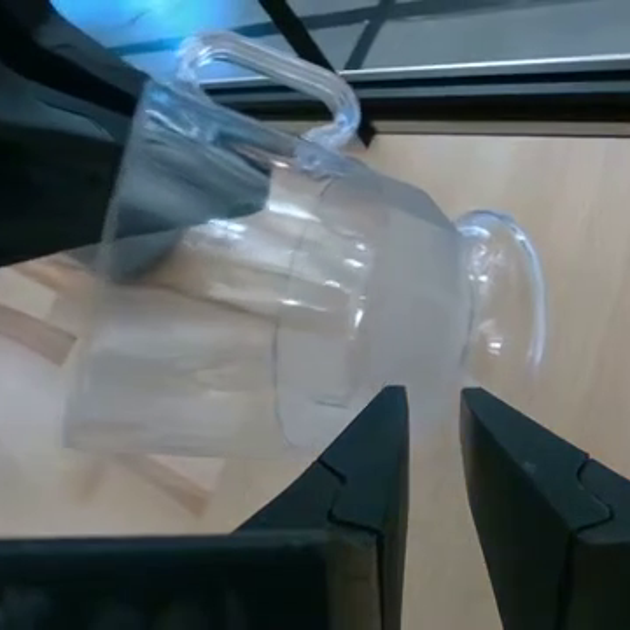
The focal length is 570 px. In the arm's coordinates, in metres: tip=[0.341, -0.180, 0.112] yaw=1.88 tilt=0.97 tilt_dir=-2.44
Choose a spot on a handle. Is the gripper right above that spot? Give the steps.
Handle: at (210, 46)
Where the gripper would land: (554, 488)
Offset right in the image ≈ -0.039 m
Offset up in the image ≈ 0.084 m
Image right, in the arm's axes = (cos(yaw), sin(yaw)) = (cos(1.88), sin(1.88)) = (-0.304, 0.953)
Image up, in the arm's axes = (-sin(yaw), cos(yaw)) = (-0.953, -0.304)
Move = offset right · image right + offset up · image up = -0.039 · (-0.304, 0.953) + 0.084 · (-0.953, -0.304) = (-0.068, -0.063) m
Target = tip + move = (0.341, -0.180) + (-0.068, -0.063) = (0.273, -0.243) m
Length of the move = √((-0.068)² + (-0.063)²) = 0.093 m
Lined up (within 0.02 m)? 0.093 ≥ 0.02, so no
